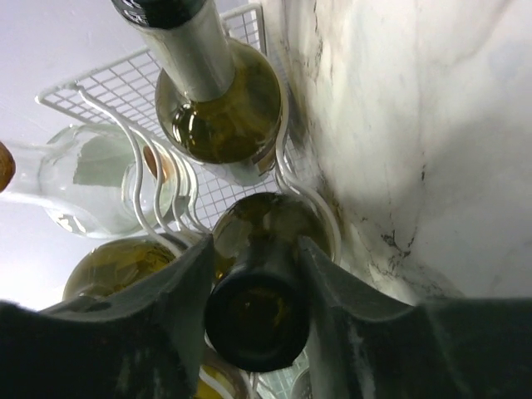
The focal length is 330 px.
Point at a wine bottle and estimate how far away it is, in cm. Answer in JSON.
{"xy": [219, 101], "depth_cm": 15.4}
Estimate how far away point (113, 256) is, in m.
0.18
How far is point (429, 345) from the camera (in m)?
0.04
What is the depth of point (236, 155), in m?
0.19
